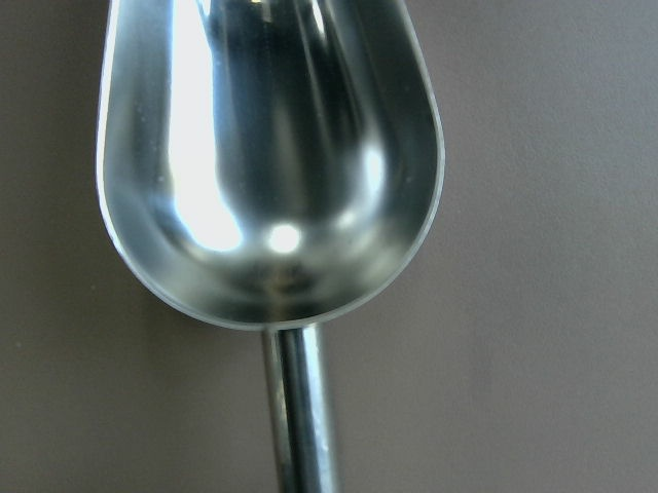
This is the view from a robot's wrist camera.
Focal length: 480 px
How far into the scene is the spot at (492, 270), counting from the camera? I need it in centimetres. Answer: approximately 17.8 cm
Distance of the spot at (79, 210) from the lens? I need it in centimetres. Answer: approximately 17.5 cm
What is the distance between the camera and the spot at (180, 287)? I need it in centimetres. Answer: approximately 13.6 cm
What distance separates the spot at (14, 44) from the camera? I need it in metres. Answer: approximately 0.169 m
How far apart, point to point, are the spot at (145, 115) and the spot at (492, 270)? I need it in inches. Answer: approximately 5.2 in
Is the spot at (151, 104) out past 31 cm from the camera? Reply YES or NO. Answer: NO
